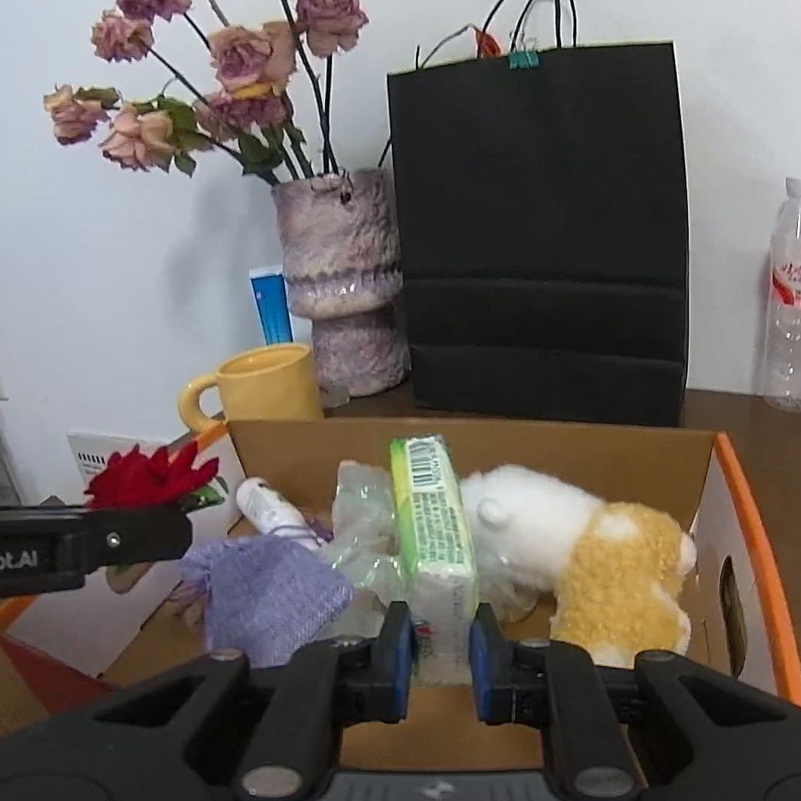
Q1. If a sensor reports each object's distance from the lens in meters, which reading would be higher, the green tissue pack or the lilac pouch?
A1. the lilac pouch

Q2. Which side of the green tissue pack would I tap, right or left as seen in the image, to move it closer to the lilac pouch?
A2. right

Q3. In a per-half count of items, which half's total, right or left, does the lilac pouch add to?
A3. left

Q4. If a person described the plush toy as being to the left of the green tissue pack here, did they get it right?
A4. no

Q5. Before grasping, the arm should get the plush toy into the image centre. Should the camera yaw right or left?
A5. right

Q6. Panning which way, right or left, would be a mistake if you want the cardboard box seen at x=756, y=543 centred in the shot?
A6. left

